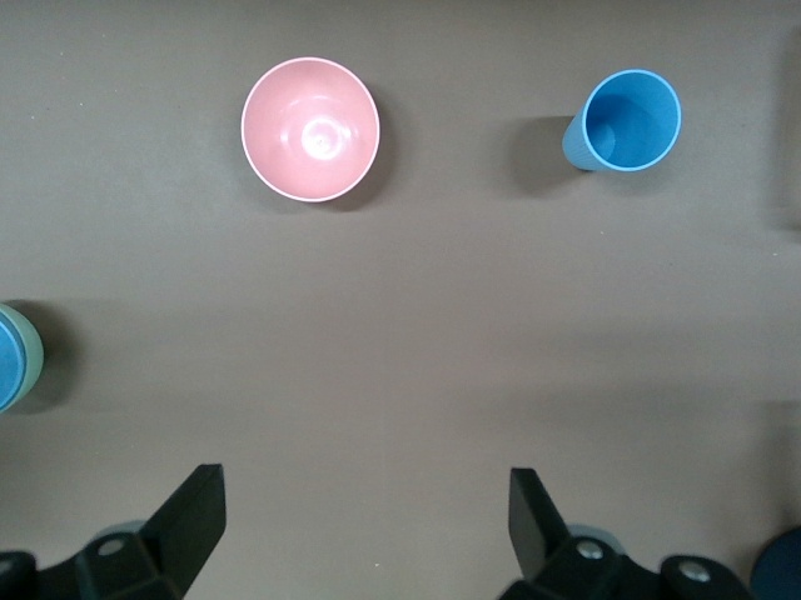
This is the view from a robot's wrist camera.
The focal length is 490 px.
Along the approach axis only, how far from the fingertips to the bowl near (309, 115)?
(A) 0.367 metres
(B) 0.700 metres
A
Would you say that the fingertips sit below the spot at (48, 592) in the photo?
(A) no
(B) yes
A
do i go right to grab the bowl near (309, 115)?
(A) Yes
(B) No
B
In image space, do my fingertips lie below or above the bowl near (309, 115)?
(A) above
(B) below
B
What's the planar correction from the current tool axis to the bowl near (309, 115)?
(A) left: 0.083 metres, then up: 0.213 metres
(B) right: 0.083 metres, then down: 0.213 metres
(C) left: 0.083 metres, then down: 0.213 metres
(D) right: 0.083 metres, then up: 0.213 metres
A
